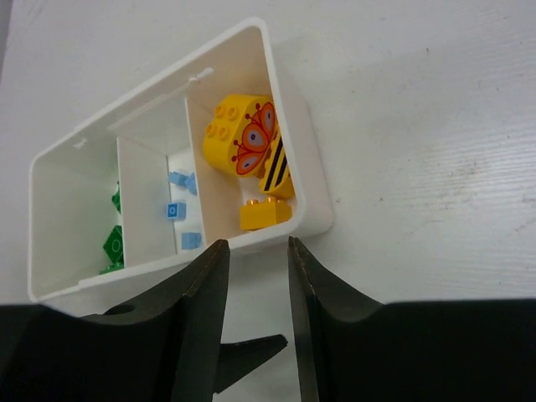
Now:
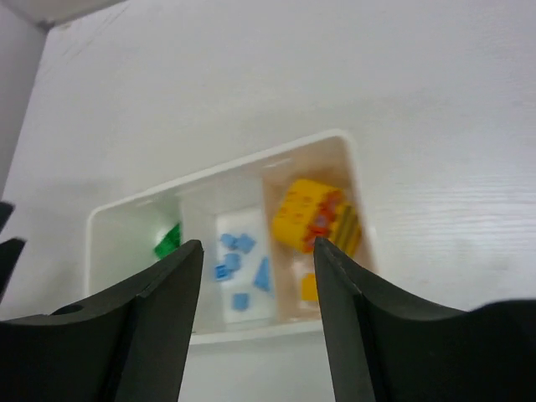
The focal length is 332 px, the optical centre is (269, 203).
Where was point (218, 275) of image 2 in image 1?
[169, 213]
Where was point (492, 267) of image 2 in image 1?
[455, 174]
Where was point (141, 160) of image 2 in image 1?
[101, 110]
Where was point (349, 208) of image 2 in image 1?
hidden
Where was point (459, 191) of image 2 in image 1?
[417, 91]
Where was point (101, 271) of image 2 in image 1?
[51, 219]
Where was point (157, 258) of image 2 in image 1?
[118, 207]
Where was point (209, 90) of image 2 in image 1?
[160, 24]
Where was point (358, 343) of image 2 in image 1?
on the gripper
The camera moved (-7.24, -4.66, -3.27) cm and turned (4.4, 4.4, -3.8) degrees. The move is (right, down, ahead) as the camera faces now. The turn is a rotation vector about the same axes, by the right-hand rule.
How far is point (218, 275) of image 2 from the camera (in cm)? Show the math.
Same point in image 1: (169, 213)
Lens distortion: small
With the camera's turn undone = (169, 213) rotated by (-4.4, -4.4, 3.8) degrees = (139, 231)
Shift in x = 139 − 218 = -79 px
Pixels from centre = 139 − 269 = -130 px
Depth = (focal length × move right − pixels from centre × move ahead) ÷ shift = (332 × (-7.24) − (-130) × (-3.27)) ÷ (-79) = (-2403.68 − 425.1) ÷ (-79) = -2828.78 ÷ (-79) = 35.8 cm
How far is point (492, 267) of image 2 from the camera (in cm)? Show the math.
Same point in image 1: (455, 174)
Lens distortion: small
With the camera's turn undone = (455, 174) rotated by (-4.4, -4.4, 3.8) degrees = (423, 211)
Shift in x = 423 − 492 = -69 px
Pixels from centre = 423 − 269 = 154 px
Depth = (focal length × move right − pixels from centre × move ahead) ÷ shift = (332 × (-7.24) − 154 × (-3.27)) ÷ (-69) = (-2403.68 − (-503.58)) ÷ (-69) = -1900.1 ÷ (-69) = 27.5 cm
